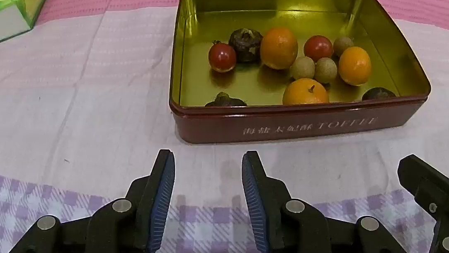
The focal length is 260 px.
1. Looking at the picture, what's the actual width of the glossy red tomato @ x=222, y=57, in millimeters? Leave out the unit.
26
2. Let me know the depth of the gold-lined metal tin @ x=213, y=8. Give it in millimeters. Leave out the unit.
305
